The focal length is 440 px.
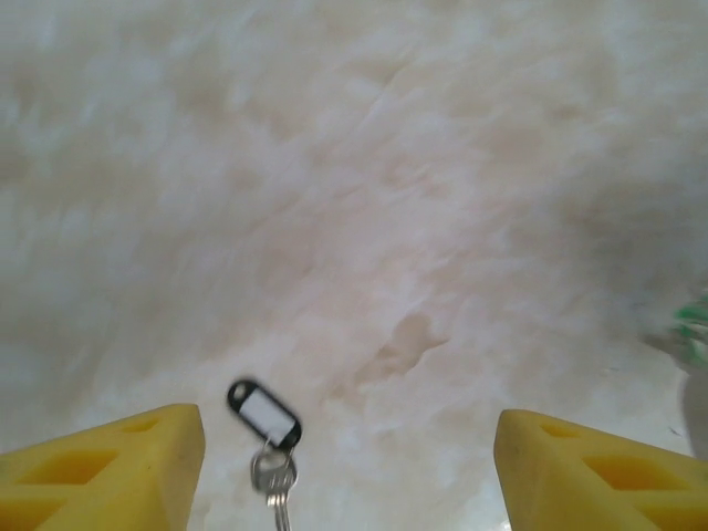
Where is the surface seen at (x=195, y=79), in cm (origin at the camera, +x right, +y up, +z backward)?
(-10.5, 13.2, -30.0)

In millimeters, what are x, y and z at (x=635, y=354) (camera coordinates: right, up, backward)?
(188, -55, -280)

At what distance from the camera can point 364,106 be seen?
1.013 feet

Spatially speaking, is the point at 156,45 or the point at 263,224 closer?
the point at 263,224

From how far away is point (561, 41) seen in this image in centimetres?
34.6

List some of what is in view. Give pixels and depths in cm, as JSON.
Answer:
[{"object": "black oval tag", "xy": [266, 412], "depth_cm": 24.5}]

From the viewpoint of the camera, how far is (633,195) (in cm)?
31.3

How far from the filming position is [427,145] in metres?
0.306

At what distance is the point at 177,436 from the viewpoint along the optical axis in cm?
8.1

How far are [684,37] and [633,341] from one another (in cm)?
27.2

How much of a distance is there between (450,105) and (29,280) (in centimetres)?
29.8

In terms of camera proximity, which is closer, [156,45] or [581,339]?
[581,339]

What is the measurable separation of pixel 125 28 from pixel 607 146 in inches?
14.24

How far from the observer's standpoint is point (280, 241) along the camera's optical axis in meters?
0.275

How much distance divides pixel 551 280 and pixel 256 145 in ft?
0.710

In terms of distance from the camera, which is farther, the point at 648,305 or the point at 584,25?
the point at 584,25

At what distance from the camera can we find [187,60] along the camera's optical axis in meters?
0.304

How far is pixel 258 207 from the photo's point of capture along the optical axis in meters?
0.279
